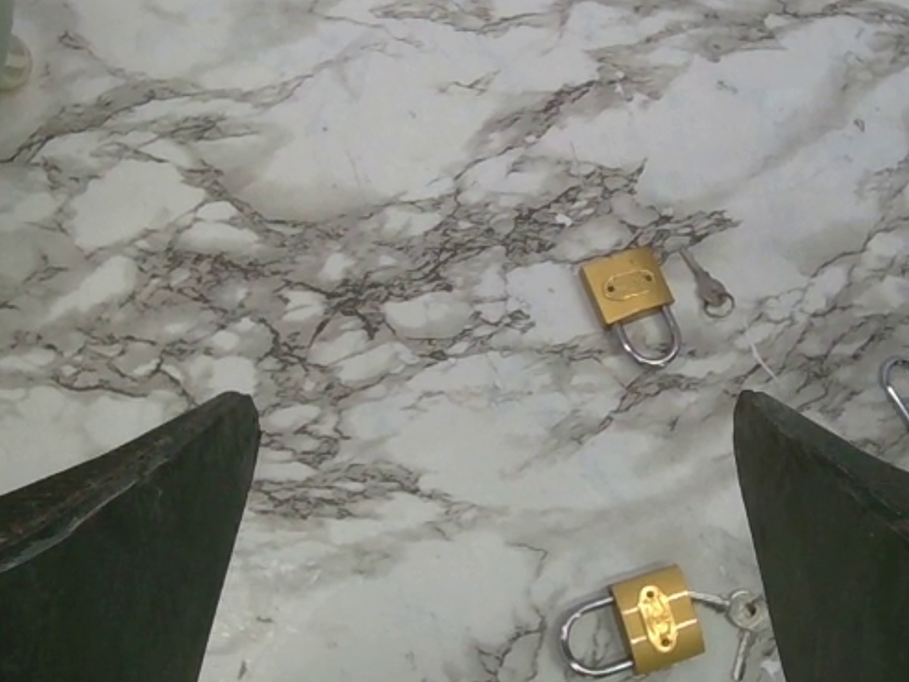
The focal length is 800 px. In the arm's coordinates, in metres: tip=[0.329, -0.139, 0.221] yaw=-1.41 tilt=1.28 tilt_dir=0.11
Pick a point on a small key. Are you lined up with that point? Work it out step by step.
Small key: at (717, 300)
Spot straight below the gripper: (440, 543)
Gap right in the picture ≈ 0.131 m
Gap up in the picture ≈ 0.115 m
Picture right, in the arm's axes = (cos(yaw), sin(yaw)) = (cos(-1.41), sin(-1.41)) = (0.160, -0.987)
Picture up, in the arm's axes = (-sin(yaw), cos(yaw)) = (0.987, 0.160)
Move = gap right * picture right + gap up * picture up = 0.131 * (0.160, -0.987) + 0.115 * (0.987, 0.160) = (0.134, -0.111) m
Target = tip + move = (0.329, -0.139) + (0.134, -0.111) = (0.463, -0.250) m
Length of the move = sqrt(0.134^2 + (-0.111)^2) = 0.174 m
Lined up (within 0.02 m)? 0.174 >= 0.02, so no
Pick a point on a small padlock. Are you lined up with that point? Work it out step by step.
Small padlock: at (653, 599)
Spot straight below the gripper: (440, 543)
Gap right in the picture ≈ 0.087 m
Gap up in the picture ≈ -0.023 m
Picture right, in the arm's axes = (cos(yaw), sin(yaw)) = (cos(-1.41), sin(-1.41)) = (0.160, -0.987)
Picture up, in the arm's axes = (-sin(yaw), cos(yaw)) = (0.987, 0.160)
Move = gap right * picture right + gap up * picture up = 0.087 * (0.160, -0.987) + (-0.023) * (0.987, 0.160) = (-0.009, -0.090) m
Target = tip + move = (0.329, -0.139) + (-0.009, -0.090) = (0.320, -0.229) m
Length of the move = sqrt((-0.009)^2 + (-0.090)^2) = 0.090 m
Lined up (within 0.02 m)? 0.090 >= 0.02, so no
